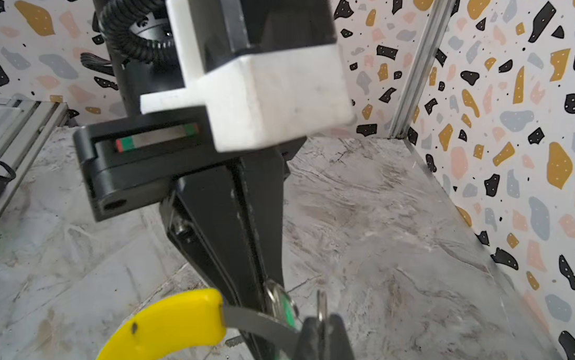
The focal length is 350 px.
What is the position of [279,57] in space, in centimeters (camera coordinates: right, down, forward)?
(-0.2, -2.7, 8.2)

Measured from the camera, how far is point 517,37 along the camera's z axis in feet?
1.762

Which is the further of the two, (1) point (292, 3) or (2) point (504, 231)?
(2) point (504, 231)

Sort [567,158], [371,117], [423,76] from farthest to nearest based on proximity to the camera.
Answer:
[371,117] > [423,76] > [567,158]

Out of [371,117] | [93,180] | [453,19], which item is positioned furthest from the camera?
[371,117]

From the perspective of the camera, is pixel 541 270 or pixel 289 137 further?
pixel 541 270

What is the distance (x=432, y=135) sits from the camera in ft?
2.503

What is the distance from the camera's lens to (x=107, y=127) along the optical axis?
13.8 centimetres

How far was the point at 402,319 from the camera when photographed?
1.594 ft

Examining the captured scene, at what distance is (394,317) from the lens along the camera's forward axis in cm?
48.6

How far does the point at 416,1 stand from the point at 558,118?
0.367 m

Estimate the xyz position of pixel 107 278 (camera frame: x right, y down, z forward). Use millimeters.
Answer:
(-216, 108, 472)

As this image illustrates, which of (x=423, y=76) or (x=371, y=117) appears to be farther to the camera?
(x=371, y=117)

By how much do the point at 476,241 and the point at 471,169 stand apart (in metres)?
0.126

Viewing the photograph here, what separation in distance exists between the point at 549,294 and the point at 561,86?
29.1 cm

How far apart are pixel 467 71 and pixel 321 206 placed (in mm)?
385

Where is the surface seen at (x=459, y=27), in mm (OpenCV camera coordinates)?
(357, -296, 668)

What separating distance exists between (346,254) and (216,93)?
1.607ft

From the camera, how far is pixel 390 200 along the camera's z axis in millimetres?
658

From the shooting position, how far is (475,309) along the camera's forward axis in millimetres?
512

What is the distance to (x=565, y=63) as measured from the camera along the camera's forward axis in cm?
46.1

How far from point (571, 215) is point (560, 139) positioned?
0.340ft

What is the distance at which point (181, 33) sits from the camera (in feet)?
0.333
